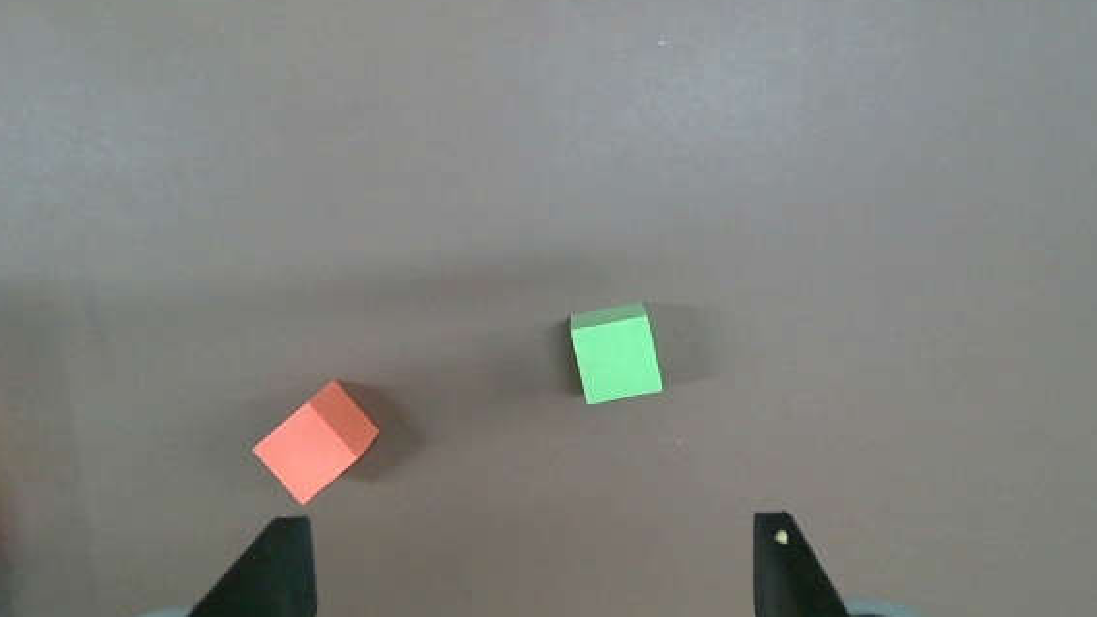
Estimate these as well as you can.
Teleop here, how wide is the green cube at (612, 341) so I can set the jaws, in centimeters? 5.8 centimeters
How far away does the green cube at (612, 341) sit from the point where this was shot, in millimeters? 563 millimeters
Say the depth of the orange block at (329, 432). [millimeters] 575 millimeters
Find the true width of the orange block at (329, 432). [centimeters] 5.7 centimeters
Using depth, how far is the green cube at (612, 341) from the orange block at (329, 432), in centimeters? 22.9 centimeters
